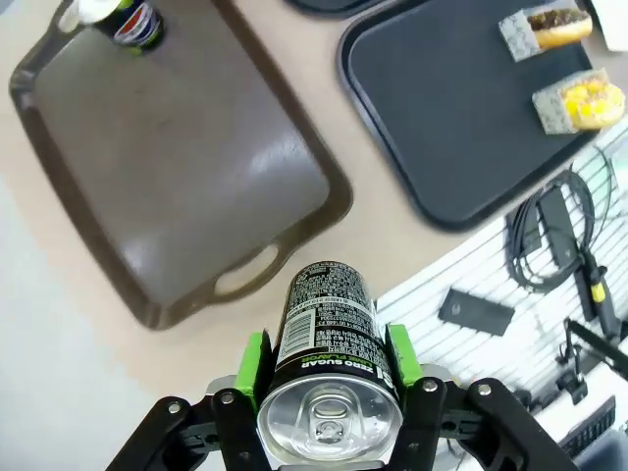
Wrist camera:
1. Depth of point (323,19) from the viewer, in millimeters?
About 337 millimeters.
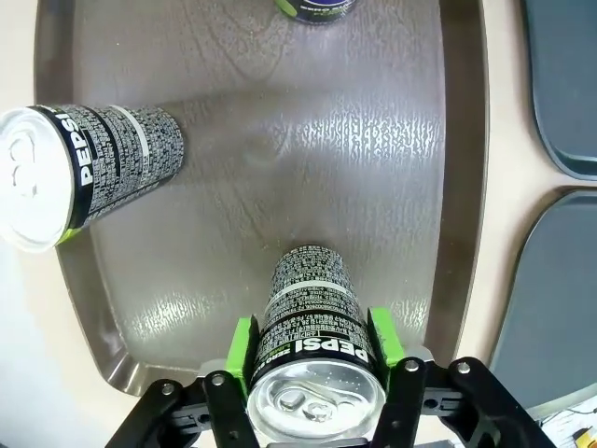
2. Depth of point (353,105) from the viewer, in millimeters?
About 191 millimeters.
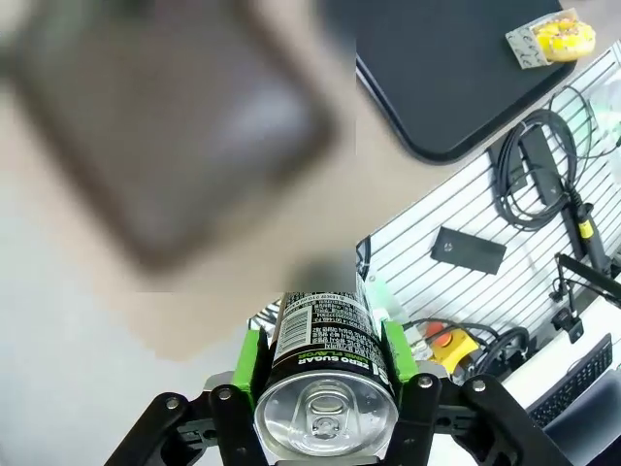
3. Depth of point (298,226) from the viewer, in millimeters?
About 417 millimeters.
